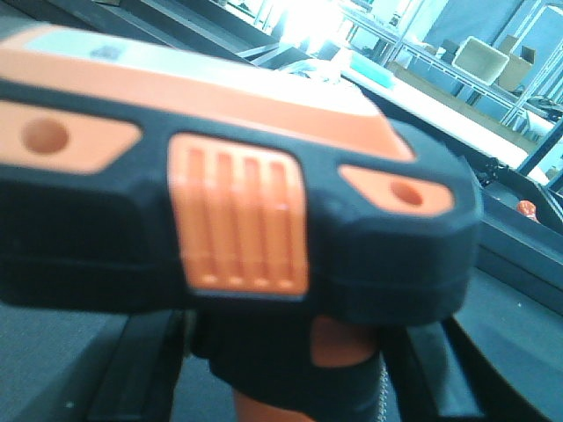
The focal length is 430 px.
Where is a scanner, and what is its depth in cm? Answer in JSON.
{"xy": [238, 221], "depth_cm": 5.7}
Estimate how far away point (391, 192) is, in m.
0.061
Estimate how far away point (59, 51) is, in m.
0.068
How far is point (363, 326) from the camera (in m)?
0.087
